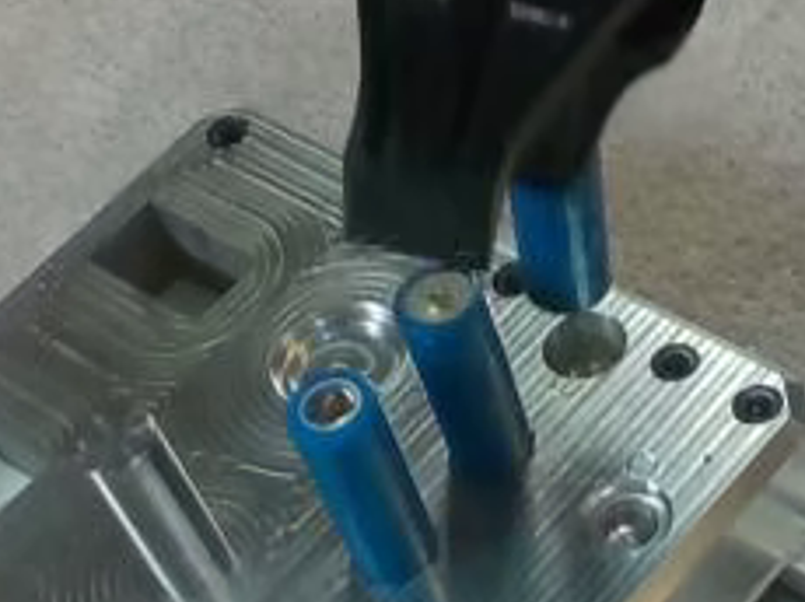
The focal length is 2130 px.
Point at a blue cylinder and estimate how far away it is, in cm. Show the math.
Pixel: (337, 414)
Edges: (319, 497), (405, 457)
Span in the image = √((405 − 319)² + (497 − 457)²) = 95 px
True span ≈ 1.8 cm
Distance from the camera = focal length × true span ÷ span in the image = 2130 × 1.8 ÷ 95 = 40.4 cm
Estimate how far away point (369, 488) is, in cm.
39.8
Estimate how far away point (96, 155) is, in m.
0.595
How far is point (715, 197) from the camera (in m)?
0.538
